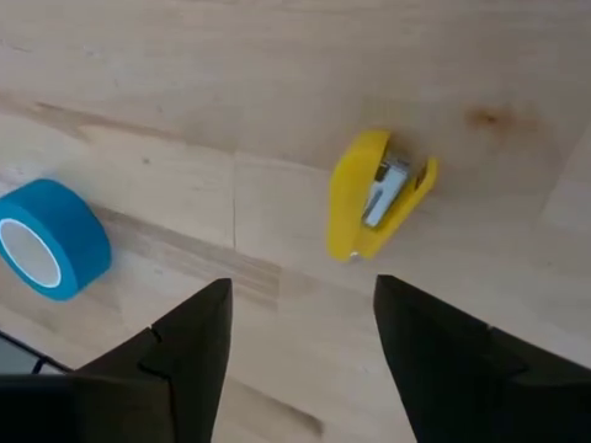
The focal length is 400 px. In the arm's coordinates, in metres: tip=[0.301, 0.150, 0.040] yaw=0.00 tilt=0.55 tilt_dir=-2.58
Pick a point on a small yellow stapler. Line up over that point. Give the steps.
Small yellow stapler: pixel (378, 192)
Where the gripper would land: (333, 242)
Error right in the picture ≈ 0.010 m
Error up in the picture ≈ 0.020 m
Picture right, in the arm's axes = (cos(yaw), sin(yaw)) = (cos(0.00), sin(0.00)) = (1.000, 0.000)
Picture up, in the arm's axes = (-sin(yaw), cos(yaw)) = (0.000, 1.000)
Move = error right × picture right + error up × picture up = 0.010 × (1.000, 0.000) + 0.020 × (0.000, 1.000) = (0.010, 0.020) m
Target = tip + move = (0.301, 0.150) + (0.010, 0.020) = (0.311, 0.170) m
Distance to move = √(0.010² + 0.020²) = 0.022 m
Lined up already (within 0.02 m)? 0.022 ≥ 0.02, so no
